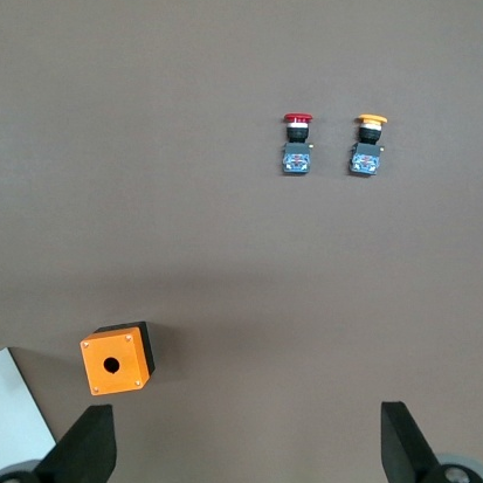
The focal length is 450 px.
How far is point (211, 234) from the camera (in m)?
0.645
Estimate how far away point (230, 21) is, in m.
0.608
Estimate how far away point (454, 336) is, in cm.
66.2
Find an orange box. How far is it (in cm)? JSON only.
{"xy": [117, 354], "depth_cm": 60.1}
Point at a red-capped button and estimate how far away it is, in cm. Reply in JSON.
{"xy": [294, 118], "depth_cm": 60.0}
